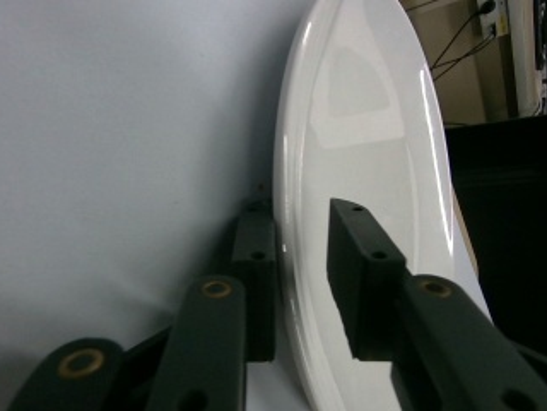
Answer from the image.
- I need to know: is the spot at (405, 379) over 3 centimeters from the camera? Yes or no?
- yes
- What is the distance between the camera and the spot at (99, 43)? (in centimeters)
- 7.4 centimeters
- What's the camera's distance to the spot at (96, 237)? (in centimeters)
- 7.2 centimeters
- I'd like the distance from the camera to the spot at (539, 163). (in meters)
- 1.140 meters
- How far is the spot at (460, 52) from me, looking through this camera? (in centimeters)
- 129.0 centimeters
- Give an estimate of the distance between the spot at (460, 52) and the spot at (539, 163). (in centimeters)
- 46.2 centimeters
